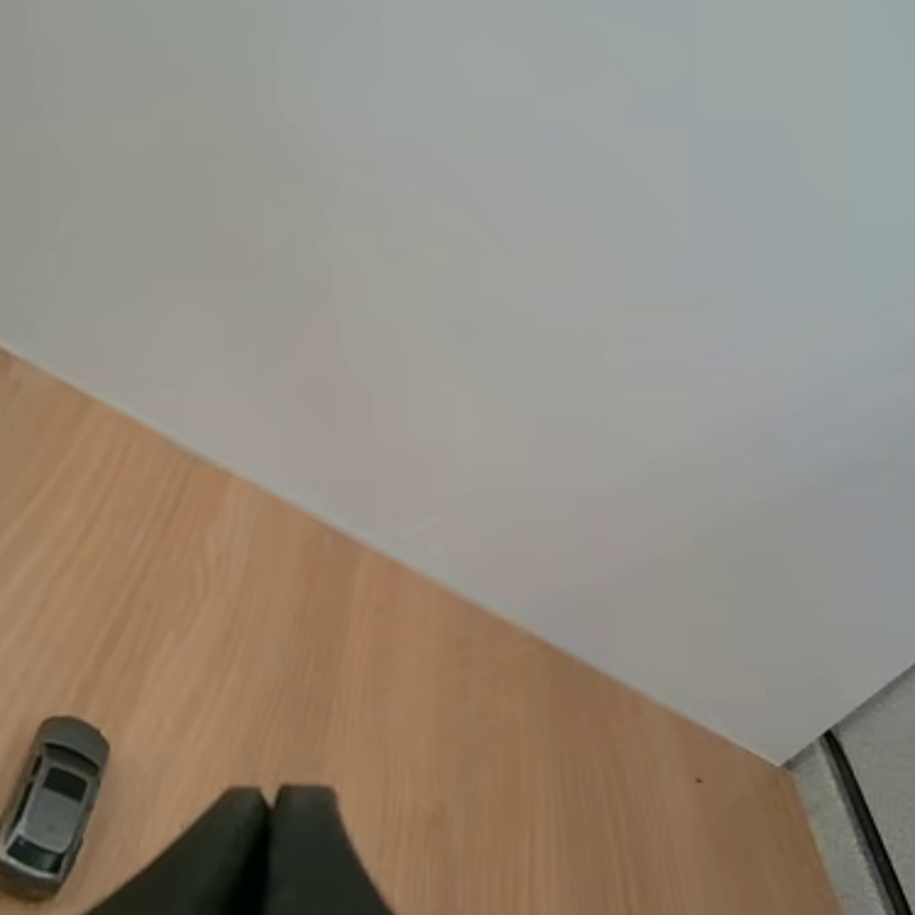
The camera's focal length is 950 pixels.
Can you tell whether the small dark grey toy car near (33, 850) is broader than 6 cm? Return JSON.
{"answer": false}
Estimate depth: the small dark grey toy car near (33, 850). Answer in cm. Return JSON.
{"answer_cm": 29.2}
